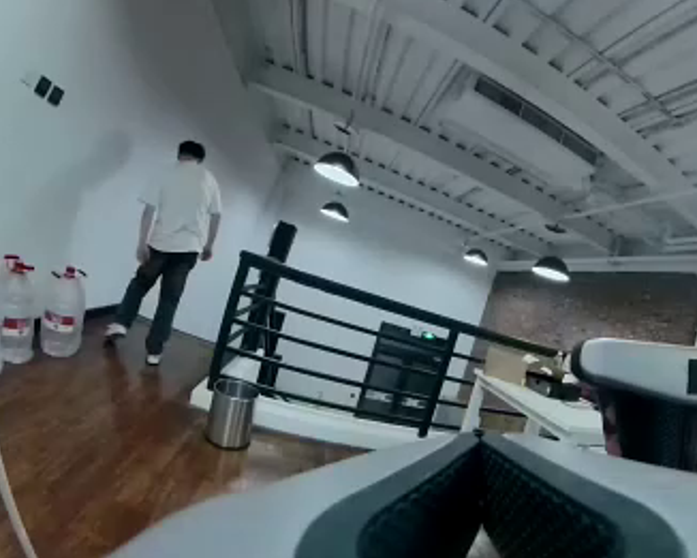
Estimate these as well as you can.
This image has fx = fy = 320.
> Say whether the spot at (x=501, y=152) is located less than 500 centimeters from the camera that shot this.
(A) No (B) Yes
B
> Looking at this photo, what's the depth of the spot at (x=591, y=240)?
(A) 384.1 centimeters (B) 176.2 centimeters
A
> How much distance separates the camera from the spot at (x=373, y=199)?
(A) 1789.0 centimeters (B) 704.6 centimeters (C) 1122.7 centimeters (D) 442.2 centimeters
B
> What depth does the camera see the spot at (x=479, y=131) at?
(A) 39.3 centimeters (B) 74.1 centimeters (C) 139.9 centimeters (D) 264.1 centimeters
D
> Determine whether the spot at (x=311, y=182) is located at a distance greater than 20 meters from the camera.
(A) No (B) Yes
A
